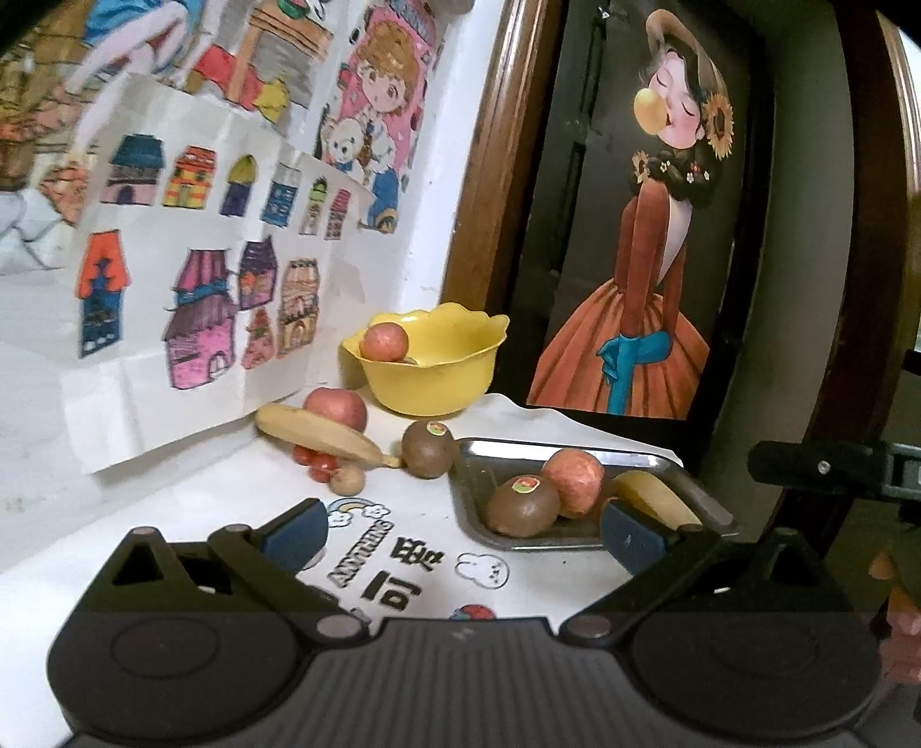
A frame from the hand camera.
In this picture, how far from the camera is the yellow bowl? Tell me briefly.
The scene depth at the yellow bowl is 65.7 cm.

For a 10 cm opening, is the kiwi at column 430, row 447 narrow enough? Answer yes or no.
Yes

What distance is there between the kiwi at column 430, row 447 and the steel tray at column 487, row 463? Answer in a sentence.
From the kiwi at column 430, row 447 to the steel tray at column 487, row 463 it is 9.4 cm.

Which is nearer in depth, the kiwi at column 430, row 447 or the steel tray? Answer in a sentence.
In the depth comparison of the kiwi at column 430, row 447 and the steel tray, the closer one is the kiwi.

